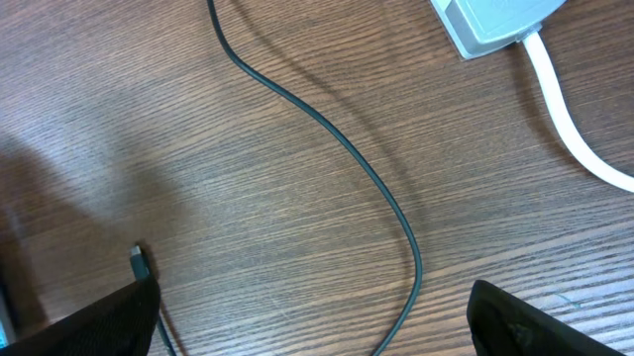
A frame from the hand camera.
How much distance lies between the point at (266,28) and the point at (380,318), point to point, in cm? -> ~20.0 centimetres
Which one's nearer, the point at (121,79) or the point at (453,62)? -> That would be the point at (453,62).
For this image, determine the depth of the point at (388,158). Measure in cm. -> The depth is 19.8 centimetres.
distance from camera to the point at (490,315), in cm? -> Maybe 8.3 centimetres.
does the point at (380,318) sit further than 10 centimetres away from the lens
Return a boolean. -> True
